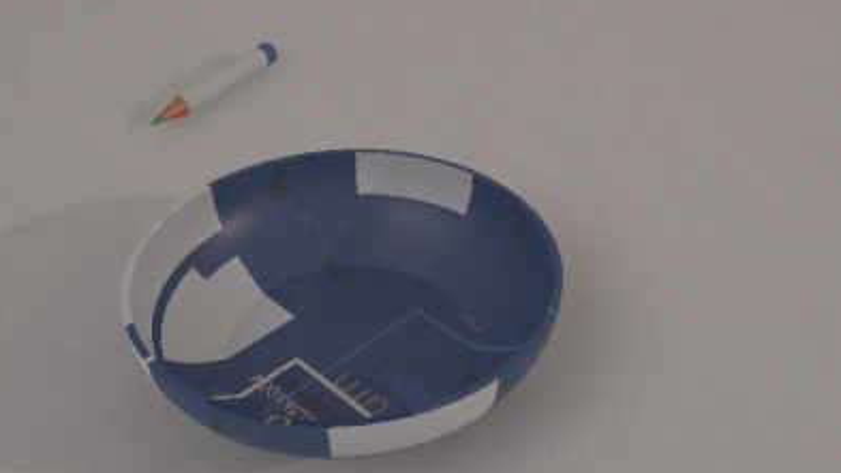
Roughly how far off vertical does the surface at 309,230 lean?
roughly 49°
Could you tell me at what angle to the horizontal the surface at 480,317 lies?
roughly 32°
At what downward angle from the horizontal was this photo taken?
roughly 37°
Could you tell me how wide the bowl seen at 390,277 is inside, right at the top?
roughly 138 mm
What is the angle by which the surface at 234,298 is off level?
roughly 32°
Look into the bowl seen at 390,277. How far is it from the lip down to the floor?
roughly 36 mm
